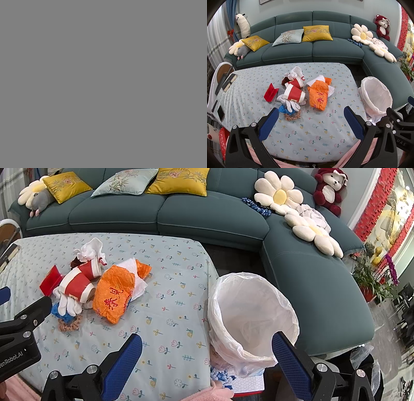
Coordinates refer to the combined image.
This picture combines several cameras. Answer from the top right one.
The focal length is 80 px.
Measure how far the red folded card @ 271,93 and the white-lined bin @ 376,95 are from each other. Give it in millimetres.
704
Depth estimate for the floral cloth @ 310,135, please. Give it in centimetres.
26.1
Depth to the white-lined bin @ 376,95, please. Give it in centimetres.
43.5
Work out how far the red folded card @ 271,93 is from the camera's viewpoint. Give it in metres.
0.397
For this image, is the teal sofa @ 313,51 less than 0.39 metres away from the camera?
no
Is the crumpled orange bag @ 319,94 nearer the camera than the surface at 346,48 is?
yes
